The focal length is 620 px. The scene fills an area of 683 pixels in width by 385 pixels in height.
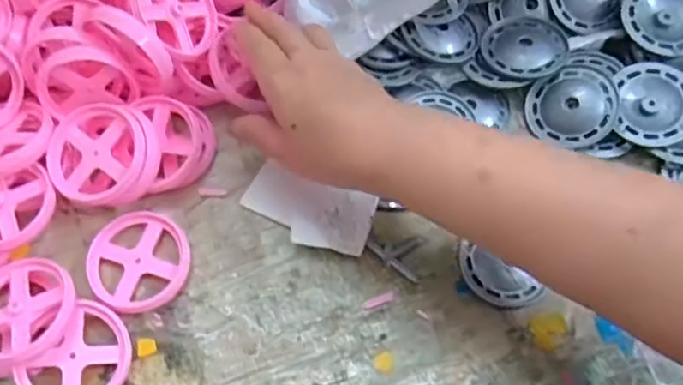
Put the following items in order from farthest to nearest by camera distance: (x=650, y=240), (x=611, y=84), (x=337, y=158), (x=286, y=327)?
(x=611, y=84) > (x=286, y=327) > (x=337, y=158) > (x=650, y=240)

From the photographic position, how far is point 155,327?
37.2cm

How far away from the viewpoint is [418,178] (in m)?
0.309

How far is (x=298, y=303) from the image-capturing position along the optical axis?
38.0 centimetres

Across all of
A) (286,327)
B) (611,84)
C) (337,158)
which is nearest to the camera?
(337,158)

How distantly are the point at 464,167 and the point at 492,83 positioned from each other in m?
0.157

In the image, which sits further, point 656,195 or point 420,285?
point 420,285

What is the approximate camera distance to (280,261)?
1.284 feet

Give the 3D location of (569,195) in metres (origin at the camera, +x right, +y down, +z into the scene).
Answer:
(0.100, 0.001, 0.276)

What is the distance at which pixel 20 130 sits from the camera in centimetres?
39.9

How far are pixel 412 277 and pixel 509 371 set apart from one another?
3.05 inches

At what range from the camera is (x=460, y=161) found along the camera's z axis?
0.297 metres

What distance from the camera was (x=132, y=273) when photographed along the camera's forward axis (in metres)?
0.381

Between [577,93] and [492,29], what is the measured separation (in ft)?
0.248

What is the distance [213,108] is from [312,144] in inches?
5.07

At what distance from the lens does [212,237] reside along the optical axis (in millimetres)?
400

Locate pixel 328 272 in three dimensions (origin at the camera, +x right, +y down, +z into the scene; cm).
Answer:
(-0.8, 5.0, 38.9)

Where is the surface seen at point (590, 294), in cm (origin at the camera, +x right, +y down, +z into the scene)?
(11.0, 4.5, 28.0)

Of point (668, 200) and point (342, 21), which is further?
point (342, 21)

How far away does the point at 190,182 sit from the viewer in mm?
410

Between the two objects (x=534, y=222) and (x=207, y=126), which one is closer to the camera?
(x=534, y=222)

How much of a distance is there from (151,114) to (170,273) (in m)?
0.111

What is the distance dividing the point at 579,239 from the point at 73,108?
1.059 feet
